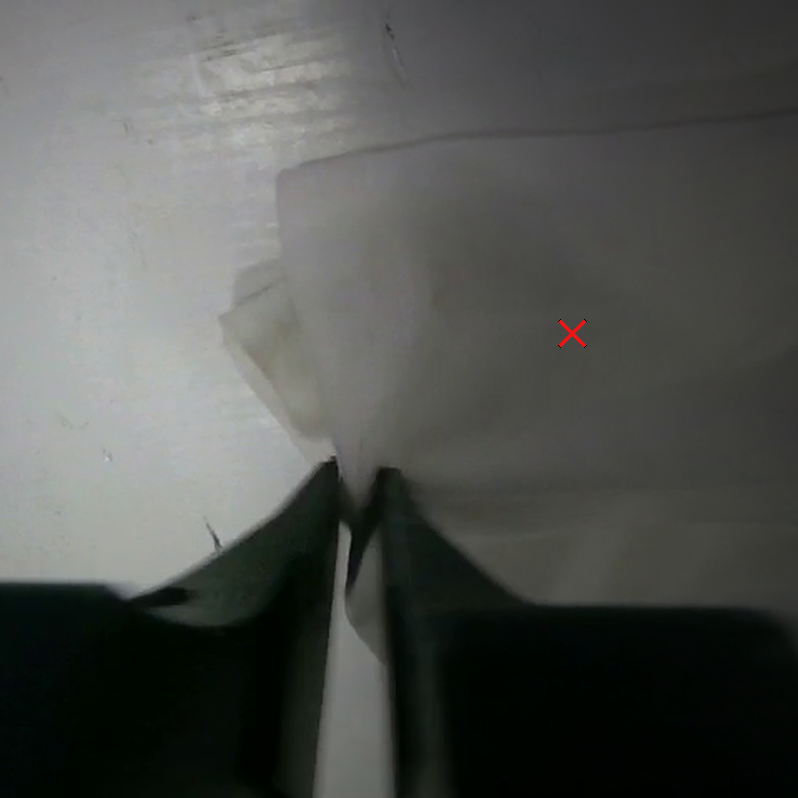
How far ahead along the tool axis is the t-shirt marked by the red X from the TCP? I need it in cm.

approx. 3.8 centimetres

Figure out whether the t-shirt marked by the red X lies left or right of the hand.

right

